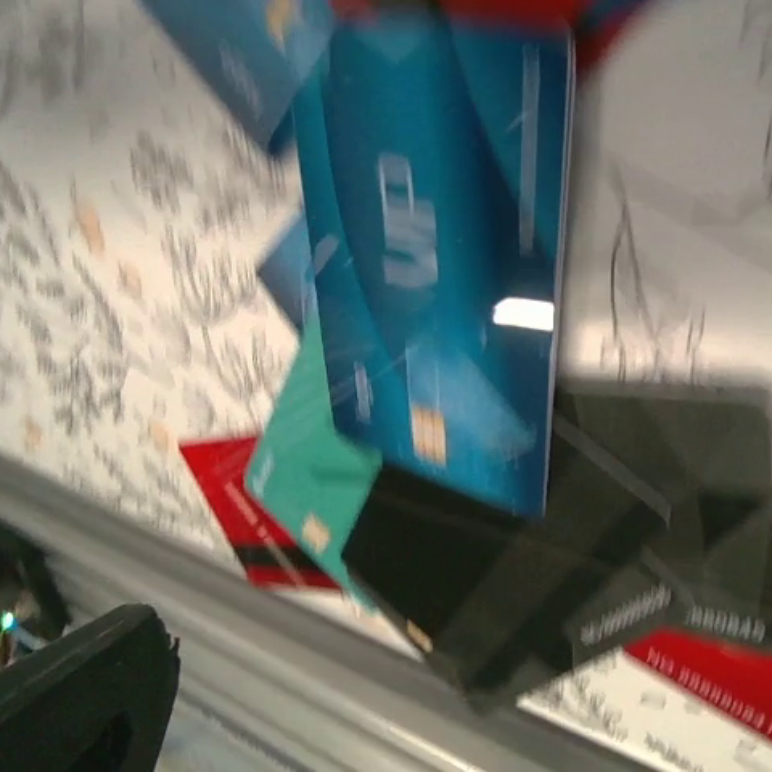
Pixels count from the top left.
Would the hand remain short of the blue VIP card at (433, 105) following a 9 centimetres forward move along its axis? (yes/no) No.
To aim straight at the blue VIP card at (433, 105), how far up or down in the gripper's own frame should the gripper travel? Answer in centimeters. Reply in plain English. For the arm to point straight at the blue VIP card at (433, 105), its up/down shift in the gripper's own frame is 6.6 centimetres up.
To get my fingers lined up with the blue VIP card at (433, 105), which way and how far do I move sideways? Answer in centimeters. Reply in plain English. The sideways correction needed to align the end effector with the blue VIP card at (433, 105) is 1.1 centimetres to the left.
